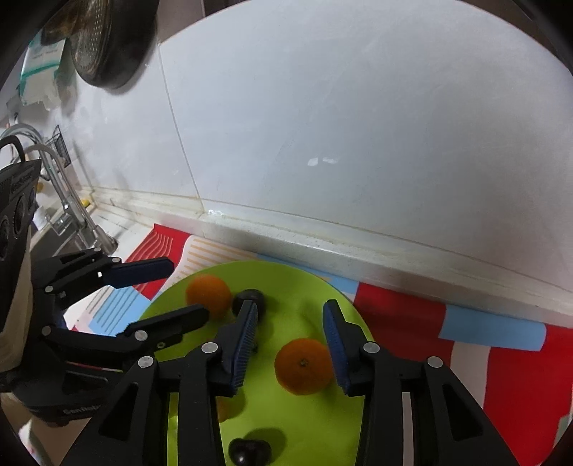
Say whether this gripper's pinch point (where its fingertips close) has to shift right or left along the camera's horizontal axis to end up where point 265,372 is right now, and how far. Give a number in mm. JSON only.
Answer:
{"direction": "left", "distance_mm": 20}

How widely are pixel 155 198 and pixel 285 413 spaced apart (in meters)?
0.312

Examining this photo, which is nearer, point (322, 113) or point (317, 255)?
point (322, 113)

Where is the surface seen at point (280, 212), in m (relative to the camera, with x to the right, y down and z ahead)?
(-0.008, -0.032, 0.199)

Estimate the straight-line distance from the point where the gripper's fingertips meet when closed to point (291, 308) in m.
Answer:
0.055

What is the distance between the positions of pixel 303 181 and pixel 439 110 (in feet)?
0.368

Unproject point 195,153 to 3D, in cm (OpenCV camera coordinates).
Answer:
(-9.3, -9.2, 19.0)

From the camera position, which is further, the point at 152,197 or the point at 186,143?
the point at 152,197

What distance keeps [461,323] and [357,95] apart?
0.648 feet

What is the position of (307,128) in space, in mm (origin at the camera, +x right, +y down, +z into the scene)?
(12, -79, 134)

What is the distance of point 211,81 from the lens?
12.9cm

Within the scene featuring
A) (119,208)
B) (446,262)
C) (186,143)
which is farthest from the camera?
(119,208)

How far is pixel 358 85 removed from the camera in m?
0.099

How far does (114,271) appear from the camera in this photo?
117mm

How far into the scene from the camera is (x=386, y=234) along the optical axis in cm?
16.5

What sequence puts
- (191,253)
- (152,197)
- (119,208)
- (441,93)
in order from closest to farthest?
(441,93), (191,253), (152,197), (119,208)

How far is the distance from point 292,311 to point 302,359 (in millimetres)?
58

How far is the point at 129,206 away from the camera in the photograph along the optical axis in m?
0.319

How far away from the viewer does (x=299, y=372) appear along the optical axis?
122mm

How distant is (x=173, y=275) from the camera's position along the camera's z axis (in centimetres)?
23.4

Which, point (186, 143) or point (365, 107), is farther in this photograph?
point (186, 143)

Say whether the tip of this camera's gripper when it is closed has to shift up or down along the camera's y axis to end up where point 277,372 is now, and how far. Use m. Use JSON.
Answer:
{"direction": "down", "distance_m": 0.047}

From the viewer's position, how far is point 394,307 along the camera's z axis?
168 mm

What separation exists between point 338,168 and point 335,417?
0.567ft

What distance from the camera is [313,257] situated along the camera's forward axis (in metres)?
0.197

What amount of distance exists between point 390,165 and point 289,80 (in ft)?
0.282

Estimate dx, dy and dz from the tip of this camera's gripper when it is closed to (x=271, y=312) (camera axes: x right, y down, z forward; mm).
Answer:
(-16, 20, 54)
